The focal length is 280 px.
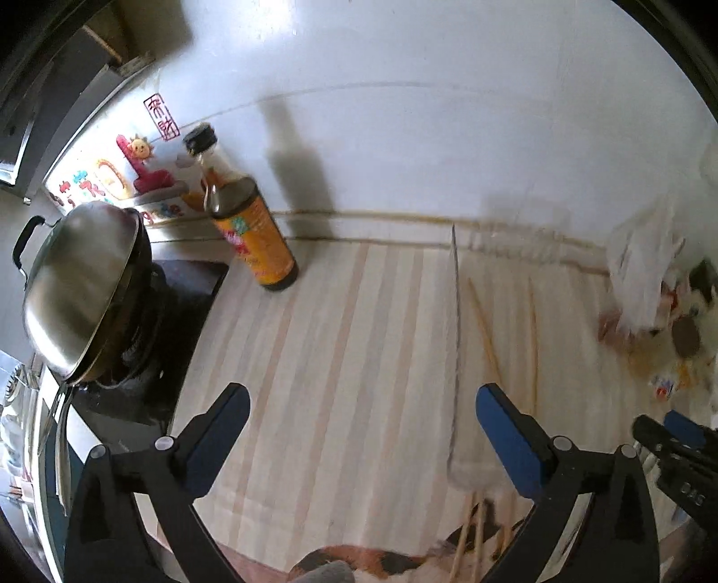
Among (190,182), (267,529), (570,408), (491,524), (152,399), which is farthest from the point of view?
(190,182)

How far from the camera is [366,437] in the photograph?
10.87 inches

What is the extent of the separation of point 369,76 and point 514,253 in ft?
0.98

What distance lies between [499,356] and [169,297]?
0.53 metres

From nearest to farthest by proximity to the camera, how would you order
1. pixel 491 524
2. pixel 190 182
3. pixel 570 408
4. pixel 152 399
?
pixel 491 524, pixel 570 408, pixel 152 399, pixel 190 182

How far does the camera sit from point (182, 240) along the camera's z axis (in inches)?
18.87

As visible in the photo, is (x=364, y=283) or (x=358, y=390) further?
(x=364, y=283)

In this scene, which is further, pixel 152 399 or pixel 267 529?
pixel 152 399

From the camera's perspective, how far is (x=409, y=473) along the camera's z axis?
9.85 inches

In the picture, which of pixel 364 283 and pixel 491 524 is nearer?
pixel 491 524

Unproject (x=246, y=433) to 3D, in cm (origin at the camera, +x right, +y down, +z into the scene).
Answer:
(-14.1, 15.9, 29.0)

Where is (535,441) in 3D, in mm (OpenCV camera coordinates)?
(52, 41, 63)

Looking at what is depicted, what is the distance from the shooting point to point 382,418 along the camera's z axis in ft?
0.93

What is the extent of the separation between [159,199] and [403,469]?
23.40 inches

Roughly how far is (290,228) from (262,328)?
0.16 m

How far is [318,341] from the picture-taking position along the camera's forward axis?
337mm

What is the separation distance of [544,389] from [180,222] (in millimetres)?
668

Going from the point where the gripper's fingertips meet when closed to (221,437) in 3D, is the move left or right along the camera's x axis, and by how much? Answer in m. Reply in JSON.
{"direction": "left", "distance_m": 0.046}

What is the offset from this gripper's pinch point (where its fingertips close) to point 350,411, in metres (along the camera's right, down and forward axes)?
(-0.012, 0.085, 0.162)

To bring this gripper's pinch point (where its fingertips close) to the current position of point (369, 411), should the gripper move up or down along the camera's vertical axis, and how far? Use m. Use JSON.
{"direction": "down", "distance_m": 0.084}

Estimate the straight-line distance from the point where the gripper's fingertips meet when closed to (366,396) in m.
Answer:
0.18

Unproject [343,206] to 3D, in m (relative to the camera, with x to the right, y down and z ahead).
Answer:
(-0.025, -0.137, 0.369)

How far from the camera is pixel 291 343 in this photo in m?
0.34

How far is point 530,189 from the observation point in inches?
10.51

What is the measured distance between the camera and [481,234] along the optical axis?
345 mm

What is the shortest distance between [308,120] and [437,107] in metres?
0.14

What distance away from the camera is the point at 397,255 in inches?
15.14
